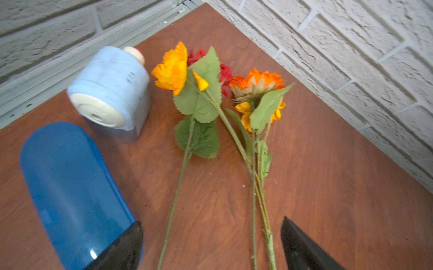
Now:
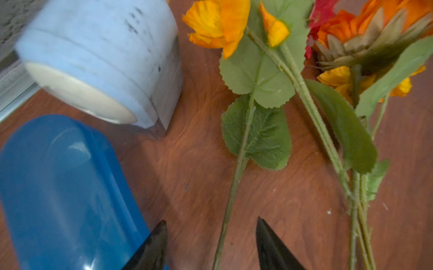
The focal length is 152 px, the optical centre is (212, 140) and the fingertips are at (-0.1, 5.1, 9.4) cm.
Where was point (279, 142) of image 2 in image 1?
[210, 142]
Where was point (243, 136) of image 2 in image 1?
[188, 138]
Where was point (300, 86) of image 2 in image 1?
[219, 111]
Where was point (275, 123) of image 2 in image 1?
[208, 132]
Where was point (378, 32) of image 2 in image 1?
[254, 86]
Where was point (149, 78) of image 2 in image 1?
[135, 103]
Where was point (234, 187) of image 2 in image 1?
[183, 169]
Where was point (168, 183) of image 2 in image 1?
[138, 171]
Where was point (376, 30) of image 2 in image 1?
[253, 85]
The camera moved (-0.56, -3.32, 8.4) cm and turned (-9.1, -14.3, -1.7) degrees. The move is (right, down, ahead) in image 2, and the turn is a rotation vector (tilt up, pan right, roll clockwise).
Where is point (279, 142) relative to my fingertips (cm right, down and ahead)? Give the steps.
Same point in image 1: (210, 142)
Lens distortion: small
With the camera's turn undone = (210, 142) rotated by (9.1, 14.3, 1.7) degrees = (249, 118)
Parallax in x = 249 - 279 = -30 px
Pixels from centre = 249 - 212 = 37 px
Depth = (focal length × move right - pixels from centre × move ahead) / parallax = (152 × (-0.56) - 37 × 8.4) / (-30) = (-85.12 - 310.8) / (-30) = -395.92 / (-30) = 13.2 cm
Right of the camera = (x - centre x) × depth / focal length = (279 - 212) × 13.2 / 152 = 5.8 cm
Down from the camera = (y - centre y) × depth / focal length = (142 - 140) × 13.2 / 152 = 0.2 cm
Offset = (right, down, depth) - fingertips = (5.8, 0.2, 13.2) - (-0.1, 5.1, 9.4) = (5.9, -4.9, 3.8) cm
Between the fingers? no
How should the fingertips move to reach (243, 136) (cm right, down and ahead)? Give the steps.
Same point in image 1: (188, 138)
Lens distortion: small
With the camera's turn undone = (188, 138) rotated by (9.1, 14.3, 1.7) degrees = (227, 113)
Parallax in y = 113 - 136 = -23 px
Pixels from centre = 113 - 140 = -27 px
Depth = (focal length × move down - pixels from centre × move ahead) / parallax = (152 × (-3.32) - (-27) × 8.4) / (-23) = (-504.64 - (-226.8)) / (-23) = -277.84 / (-23) = 12.1 cm
Right of the camera = (x - centre x) × depth / focal length = (243 - 212) × 12.1 / 152 = 2.5 cm
Down from the camera = (y - centre y) × depth / focal length = (136 - 140) × 12.1 / 152 = -0.3 cm
Offset = (right, down, depth) - fingertips = (2.5, -0.3, 12.1) - (-0.1, 5.1, 9.4) = (2.6, -5.4, 2.7) cm
Between the fingers? no
